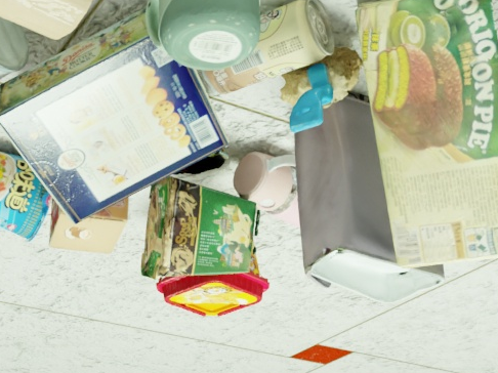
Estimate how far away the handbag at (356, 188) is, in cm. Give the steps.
Edge pixels: (325, 109), (409, 296)
True size across the view ~ 21.0 cm
Apparent size = sqrt((409 - 325)**2 + (296 - 109)**2) = 205 px
Focal length ~ 940 px
Depth = focal length * true size / apparent size = 940 * 21.0 / 205 = 96.3 cm
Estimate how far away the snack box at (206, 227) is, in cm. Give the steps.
Edge pixels: (146, 226), (257, 226)
True size across the view ~ 12.5 cm
Apparent size = 257 - 146 = 111 px
Depth = focal length * true size / apparent size = 940 * 12.5 / 111 = 105.9 cm
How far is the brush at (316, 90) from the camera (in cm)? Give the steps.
Edge pixels: (282, 99), (360, 59)
True size across the view ~ 7.6 cm
Apparent size = sqrt((360 - 282)**2 + (99 - 59)**2) = 88 px
Depth = focal length * true size / apparent size = 940 * 7.6 / 88 = 81.2 cm
